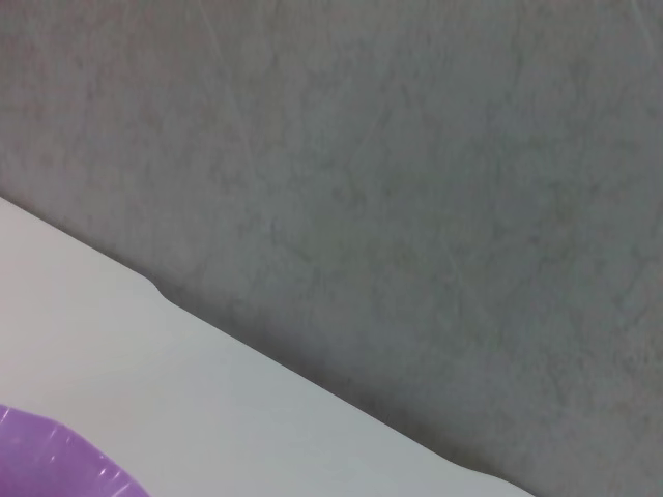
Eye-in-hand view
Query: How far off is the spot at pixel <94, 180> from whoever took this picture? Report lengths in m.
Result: 0.708
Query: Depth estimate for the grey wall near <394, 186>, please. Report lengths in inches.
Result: 22.7
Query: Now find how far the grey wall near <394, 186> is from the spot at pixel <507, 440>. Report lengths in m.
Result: 0.248
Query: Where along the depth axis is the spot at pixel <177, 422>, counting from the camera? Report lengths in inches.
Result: 17.3
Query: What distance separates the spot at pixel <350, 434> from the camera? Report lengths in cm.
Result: 52.2
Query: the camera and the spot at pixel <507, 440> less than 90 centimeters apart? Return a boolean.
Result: true
